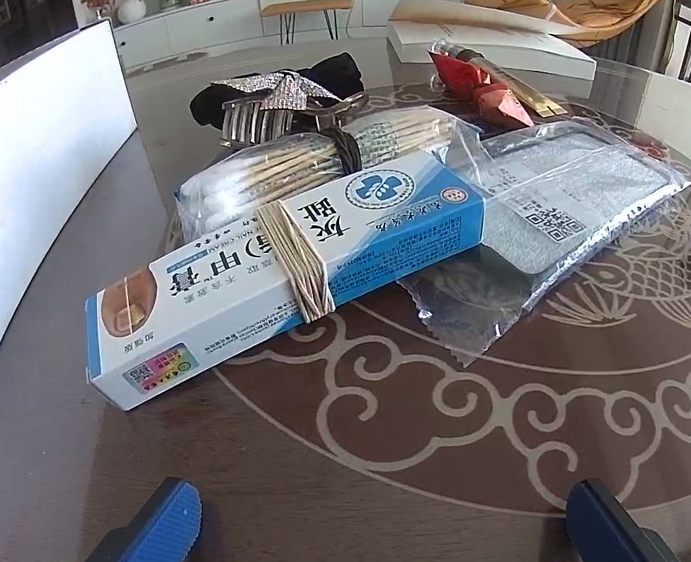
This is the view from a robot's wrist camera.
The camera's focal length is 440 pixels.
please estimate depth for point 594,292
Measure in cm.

around 16.0 centimetres

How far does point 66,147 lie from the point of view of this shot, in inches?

around 9.0 inches

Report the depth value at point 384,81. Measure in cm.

around 34.8 centimetres

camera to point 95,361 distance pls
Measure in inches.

around 4.8 inches

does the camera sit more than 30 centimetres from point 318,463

no

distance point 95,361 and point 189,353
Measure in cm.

around 3.2 centimetres

